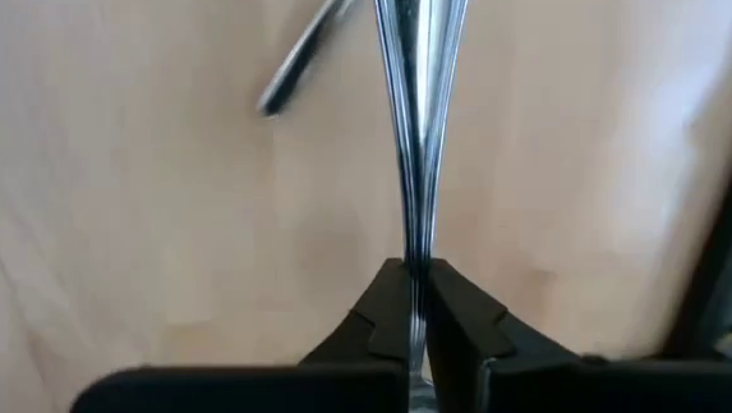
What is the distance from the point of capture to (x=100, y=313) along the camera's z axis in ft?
0.540

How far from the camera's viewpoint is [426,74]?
0.084 metres

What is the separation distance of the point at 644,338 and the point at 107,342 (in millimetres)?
308

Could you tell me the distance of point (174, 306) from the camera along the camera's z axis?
0.172m

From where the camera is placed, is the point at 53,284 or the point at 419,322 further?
the point at 53,284

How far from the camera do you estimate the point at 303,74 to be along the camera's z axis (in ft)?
0.498

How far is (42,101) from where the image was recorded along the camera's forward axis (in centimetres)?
13.4

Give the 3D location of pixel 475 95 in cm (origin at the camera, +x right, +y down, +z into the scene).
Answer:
(4.6, -4.6, 17.3)

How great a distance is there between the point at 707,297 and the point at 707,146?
95 mm

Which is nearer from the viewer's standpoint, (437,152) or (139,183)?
(437,152)

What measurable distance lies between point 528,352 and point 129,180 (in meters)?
0.143

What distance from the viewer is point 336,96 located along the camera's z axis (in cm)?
15.8

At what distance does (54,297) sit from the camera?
15.7 cm

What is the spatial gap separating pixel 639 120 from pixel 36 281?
0.269m

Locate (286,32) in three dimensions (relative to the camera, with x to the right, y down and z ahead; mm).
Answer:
(-27, -60, 145)

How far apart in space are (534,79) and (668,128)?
0.290 ft

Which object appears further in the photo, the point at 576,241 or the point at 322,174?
the point at 576,241

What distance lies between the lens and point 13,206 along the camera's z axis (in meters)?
0.142

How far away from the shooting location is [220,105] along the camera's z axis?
0.486ft

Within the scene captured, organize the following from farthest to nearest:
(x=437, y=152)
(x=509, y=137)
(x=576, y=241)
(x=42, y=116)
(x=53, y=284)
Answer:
(x=576, y=241) > (x=509, y=137) > (x=53, y=284) > (x=42, y=116) > (x=437, y=152)

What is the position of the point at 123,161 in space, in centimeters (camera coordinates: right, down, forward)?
(-8.4, -1.6, 14.7)

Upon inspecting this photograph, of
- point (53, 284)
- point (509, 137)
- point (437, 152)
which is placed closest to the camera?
point (437, 152)

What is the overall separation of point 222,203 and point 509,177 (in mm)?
126
